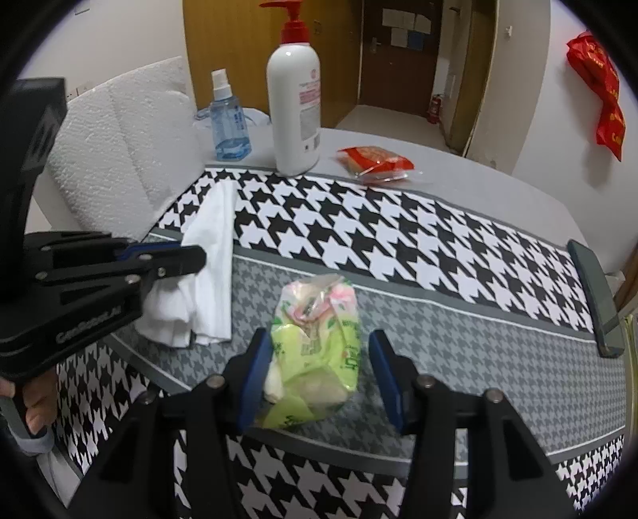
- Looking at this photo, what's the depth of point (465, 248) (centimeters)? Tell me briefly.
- 18.8 cm, roughly.
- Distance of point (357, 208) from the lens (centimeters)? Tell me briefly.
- It's roughly 21.6 cm from the lens.
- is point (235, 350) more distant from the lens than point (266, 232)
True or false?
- false
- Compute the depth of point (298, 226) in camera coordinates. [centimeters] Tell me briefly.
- It's about 20.2 cm away.
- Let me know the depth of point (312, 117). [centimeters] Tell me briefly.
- Approximately 21.4 cm.
